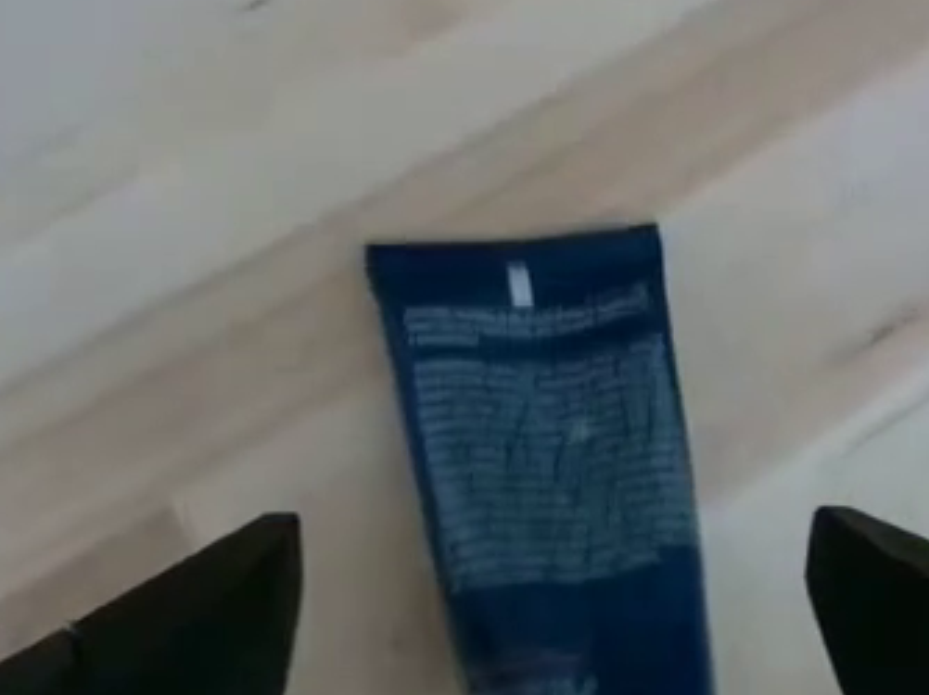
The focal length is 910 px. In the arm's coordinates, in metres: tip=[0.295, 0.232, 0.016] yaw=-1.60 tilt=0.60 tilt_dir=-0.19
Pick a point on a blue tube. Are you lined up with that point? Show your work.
Blue tube: at (529, 337)
Spot straight below the gripper: (562, 566)
Offset right in the image ≈ -0.004 m
Offset up in the image ≈ 0.031 m
Image right, in the arm's axes = (cos(yaw), sin(yaw)) = (cos(-1.60), sin(-1.60)) = (-0.029, -1.000)
Image up, in the arm's axes = (-sin(yaw), cos(yaw)) = (1.000, -0.029)
Move = offset right · image right + offset up · image up = -0.004 · (-0.029, -1.000) + 0.031 · (1.000, -0.029) = (0.031, 0.003) m
Goal = tip + move = (0.295, 0.232) + (0.031, 0.003) = (0.326, 0.235) m
Length of the move = √(0.031² + 0.003²) = 0.031 m
Lined up (within 0.02 m)? 0.031 ≥ 0.02, so no
